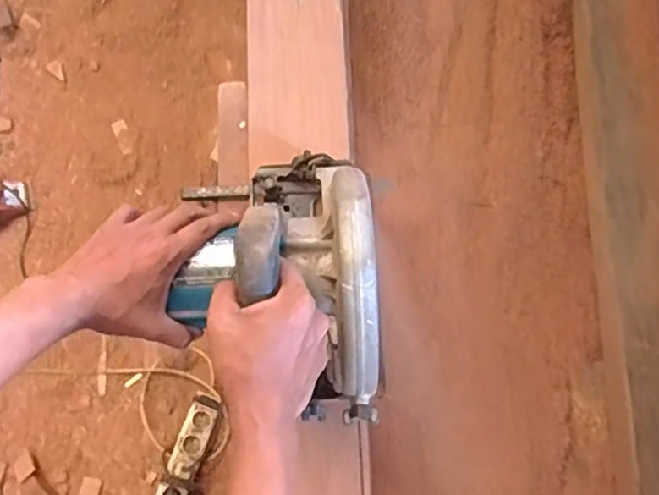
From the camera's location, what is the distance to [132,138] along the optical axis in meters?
1.625

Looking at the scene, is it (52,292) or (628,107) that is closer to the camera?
(52,292)

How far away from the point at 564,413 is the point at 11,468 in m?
1.229

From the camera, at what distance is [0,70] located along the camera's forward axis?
5.577 feet

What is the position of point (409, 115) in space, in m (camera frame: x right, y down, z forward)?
(0.100, -0.164, 0.769)

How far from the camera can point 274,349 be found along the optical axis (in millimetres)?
434

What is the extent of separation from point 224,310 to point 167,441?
1036 millimetres

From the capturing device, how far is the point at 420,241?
724 mm

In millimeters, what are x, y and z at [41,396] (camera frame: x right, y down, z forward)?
(-655, 339, 1411)

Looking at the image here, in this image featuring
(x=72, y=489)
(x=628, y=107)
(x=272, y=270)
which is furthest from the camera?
(x=72, y=489)

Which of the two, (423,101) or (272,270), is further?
(423,101)

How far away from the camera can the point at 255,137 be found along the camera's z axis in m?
0.697

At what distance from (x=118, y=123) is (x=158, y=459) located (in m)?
0.854

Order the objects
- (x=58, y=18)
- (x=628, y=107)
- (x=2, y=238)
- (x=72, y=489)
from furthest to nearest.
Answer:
(x=58, y=18)
(x=2, y=238)
(x=72, y=489)
(x=628, y=107)

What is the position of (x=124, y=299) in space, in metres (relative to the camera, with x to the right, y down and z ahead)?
(-0.167, 0.043, 0.504)

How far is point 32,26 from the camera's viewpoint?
68.12 inches

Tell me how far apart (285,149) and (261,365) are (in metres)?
0.323

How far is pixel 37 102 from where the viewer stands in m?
1.672

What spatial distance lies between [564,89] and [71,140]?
1230 mm

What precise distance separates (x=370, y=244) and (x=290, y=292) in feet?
0.244

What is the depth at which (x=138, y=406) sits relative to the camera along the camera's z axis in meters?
1.398

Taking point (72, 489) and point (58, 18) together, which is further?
point (58, 18)

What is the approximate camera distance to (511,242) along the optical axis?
0.745m
